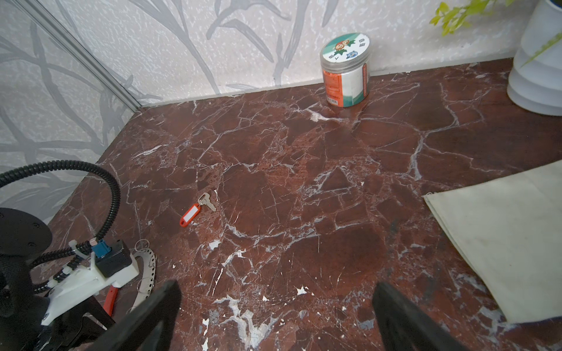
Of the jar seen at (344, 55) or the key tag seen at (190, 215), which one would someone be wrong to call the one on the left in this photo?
the jar

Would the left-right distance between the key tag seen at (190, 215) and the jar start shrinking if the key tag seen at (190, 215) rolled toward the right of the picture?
yes

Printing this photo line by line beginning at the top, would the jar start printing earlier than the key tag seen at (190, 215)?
yes

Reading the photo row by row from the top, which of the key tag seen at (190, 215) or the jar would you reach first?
the jar

